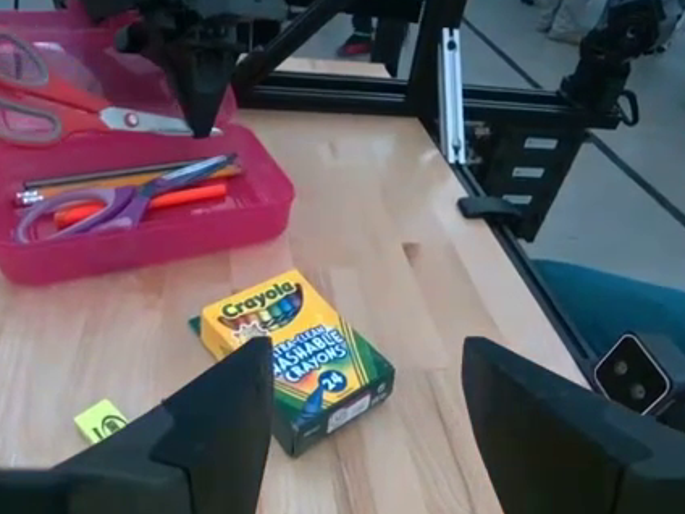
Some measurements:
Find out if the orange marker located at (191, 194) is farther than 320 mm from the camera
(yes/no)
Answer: Yes
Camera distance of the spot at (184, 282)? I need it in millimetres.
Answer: 365 mm
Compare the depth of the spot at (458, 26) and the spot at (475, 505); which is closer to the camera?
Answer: The spot at (475, 505)
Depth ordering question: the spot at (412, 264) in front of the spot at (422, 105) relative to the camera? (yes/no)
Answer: Yes
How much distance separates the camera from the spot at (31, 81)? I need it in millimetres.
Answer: 430 mm
